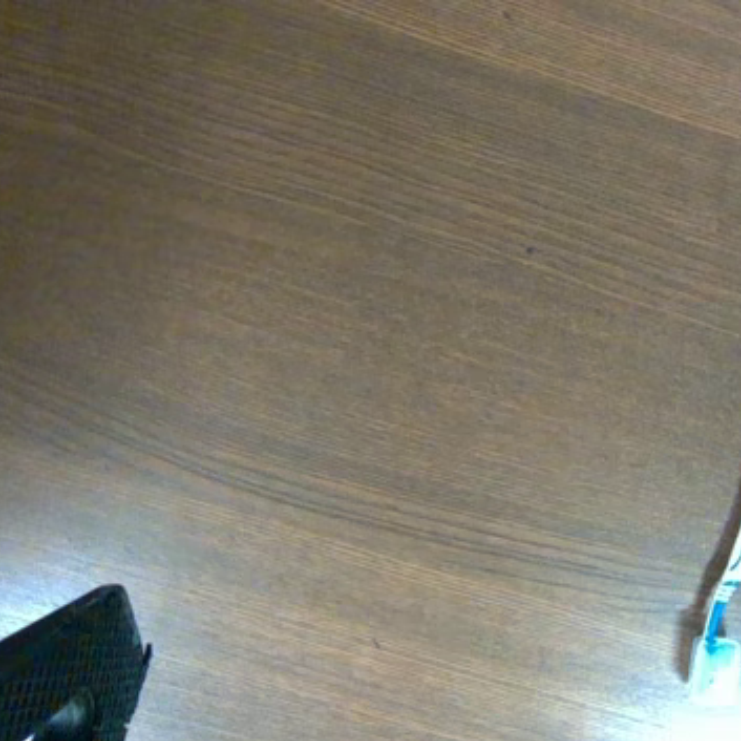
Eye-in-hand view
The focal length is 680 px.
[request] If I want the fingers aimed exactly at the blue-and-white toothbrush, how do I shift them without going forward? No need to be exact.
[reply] 14 centimetres right, 25 centimetres down.
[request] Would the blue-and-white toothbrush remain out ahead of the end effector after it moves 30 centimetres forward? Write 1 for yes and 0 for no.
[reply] 0
